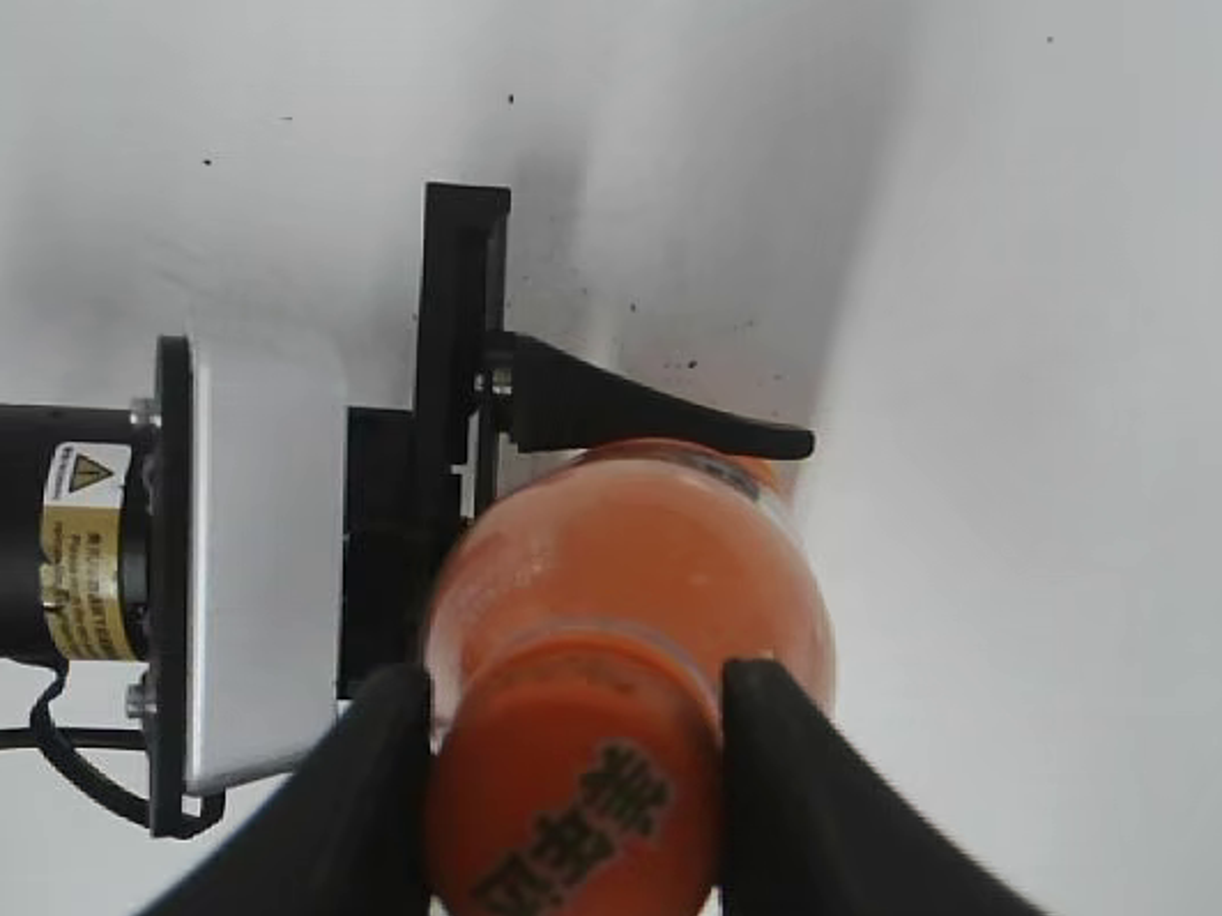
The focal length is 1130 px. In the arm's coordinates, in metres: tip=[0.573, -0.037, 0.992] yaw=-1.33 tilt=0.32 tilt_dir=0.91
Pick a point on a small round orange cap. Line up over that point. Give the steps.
Small round orange cap: at (576, 836)
Going straight down, the gripper lands at: (581, 745)
Offset right in the picture: about 0.003 m
Offset up in the picture: about -0.002 m
Picture right, in the arm's axes = (cos(yaw), sin(yaw)) = (cos(-1.33), sin(-1.33)) = (0.238, -0.971)
Picture up, in the arm's axes = (-sin(yaw), cos(yaw)) = (0.971, 0.238)
Move = offset right * picture right + offset up * picture up = 0.003 * (0.238, -0.971) + (-0.002) * (0.971, 0.238) = (-0.001, -0.003) m
Target = tip + move = (0.573, -0.037) + (-0.001, -0.003) = (0.572, -0.040) m
Length of the move = sqrt((-0.001)^2 + (-0.003)^2) = 0.003 m
Already lined up (within 0.02 m)? 0.003 < 0.02, so yes
